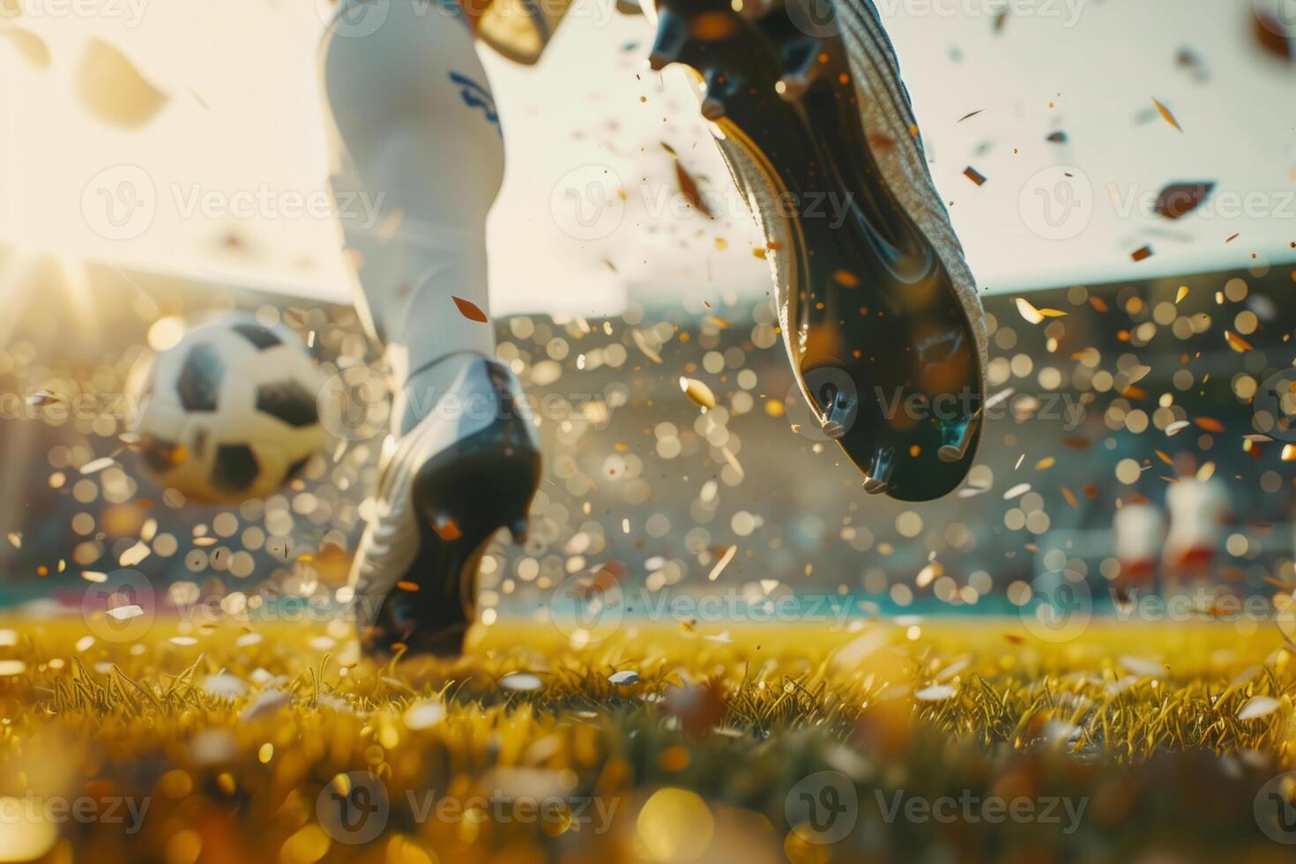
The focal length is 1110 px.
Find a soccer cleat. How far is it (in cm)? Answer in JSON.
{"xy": [444, 505], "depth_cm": 90.9}
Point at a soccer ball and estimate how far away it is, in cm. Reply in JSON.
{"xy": [228, 411], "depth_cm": 116.5}
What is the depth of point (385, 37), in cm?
99.5
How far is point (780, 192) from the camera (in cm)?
86.3
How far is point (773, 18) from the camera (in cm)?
79.1
